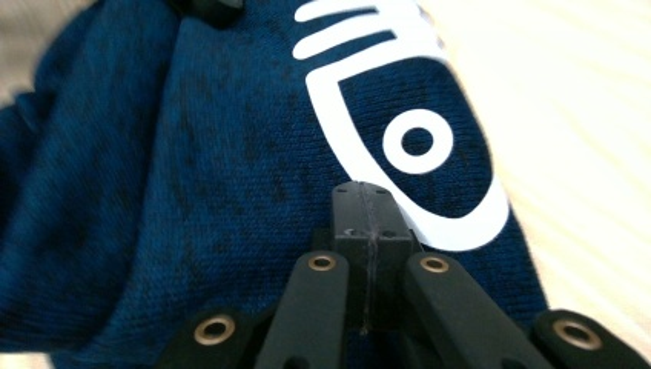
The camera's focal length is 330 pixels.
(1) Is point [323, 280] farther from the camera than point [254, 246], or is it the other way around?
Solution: point [254, 246]
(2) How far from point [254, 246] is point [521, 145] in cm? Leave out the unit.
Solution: 12.2
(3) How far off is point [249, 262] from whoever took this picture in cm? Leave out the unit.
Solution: 10.0
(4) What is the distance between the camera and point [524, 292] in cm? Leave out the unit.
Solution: 9.1
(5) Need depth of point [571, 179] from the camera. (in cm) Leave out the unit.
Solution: 13.6
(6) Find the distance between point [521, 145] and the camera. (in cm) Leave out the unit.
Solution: 14.6
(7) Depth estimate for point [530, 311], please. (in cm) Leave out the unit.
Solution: 8.9
